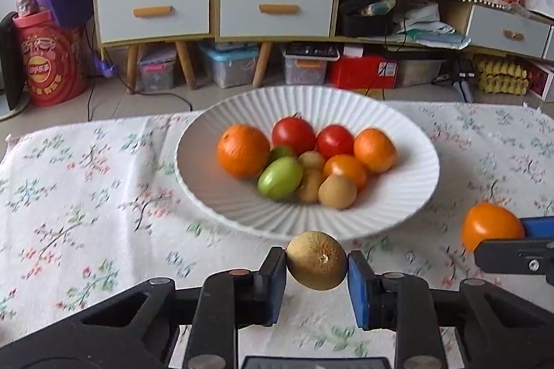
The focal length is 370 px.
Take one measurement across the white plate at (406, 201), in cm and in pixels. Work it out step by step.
True size ≈ 20.5 cm
Edges: (172, 163), (440, 165)
Size in pixels = √((440 − 172)² + (165 − 163)²) = 268 px
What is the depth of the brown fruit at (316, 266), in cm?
15.7
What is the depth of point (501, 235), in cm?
17.4
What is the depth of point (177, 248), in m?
0.247
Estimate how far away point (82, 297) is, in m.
0.201
